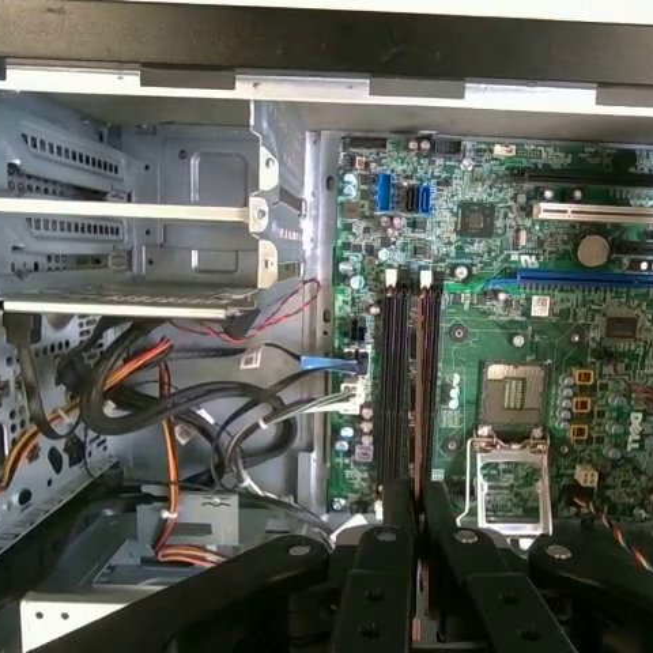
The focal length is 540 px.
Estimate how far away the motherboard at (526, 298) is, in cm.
33.7
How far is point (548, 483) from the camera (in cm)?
35.9
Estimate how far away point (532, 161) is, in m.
0.33
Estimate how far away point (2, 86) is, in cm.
17.8
